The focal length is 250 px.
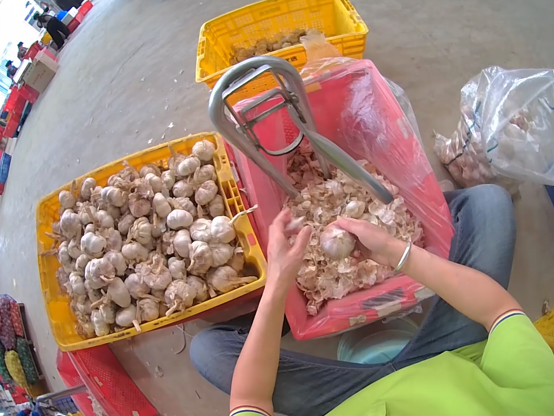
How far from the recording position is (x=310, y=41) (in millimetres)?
549

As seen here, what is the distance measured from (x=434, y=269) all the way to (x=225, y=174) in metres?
0.47

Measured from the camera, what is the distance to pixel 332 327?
47.2 cm

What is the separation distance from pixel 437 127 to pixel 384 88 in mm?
436

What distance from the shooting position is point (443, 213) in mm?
446

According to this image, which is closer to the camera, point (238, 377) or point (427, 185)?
point (238, 377)

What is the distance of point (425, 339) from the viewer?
36.0 cm

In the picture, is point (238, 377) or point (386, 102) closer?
point (238, 377)

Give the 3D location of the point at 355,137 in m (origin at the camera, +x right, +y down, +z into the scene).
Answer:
(0.211, -0.193, 0.632)

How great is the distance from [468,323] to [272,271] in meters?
0.36

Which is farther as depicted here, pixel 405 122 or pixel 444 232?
pixel 405 122

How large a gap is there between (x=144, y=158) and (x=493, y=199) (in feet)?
2.42

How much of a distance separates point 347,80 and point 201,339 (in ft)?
2.33

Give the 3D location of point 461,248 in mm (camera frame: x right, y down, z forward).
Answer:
(309, 71, 328)

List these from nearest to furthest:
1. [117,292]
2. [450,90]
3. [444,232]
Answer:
[117,292], [444,232], [450,90]

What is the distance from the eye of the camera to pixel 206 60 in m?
0.77

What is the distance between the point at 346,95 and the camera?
60.1cm

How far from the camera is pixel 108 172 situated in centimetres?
49.4

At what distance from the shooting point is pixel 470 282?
0.878 feet

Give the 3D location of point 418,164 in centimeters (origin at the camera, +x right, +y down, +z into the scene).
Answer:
(31.5, -9.9, 48.3)

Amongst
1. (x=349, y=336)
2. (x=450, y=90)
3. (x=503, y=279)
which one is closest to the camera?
(x=503, y=279)

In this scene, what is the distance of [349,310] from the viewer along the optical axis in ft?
1.56

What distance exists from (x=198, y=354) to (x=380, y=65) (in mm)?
1175
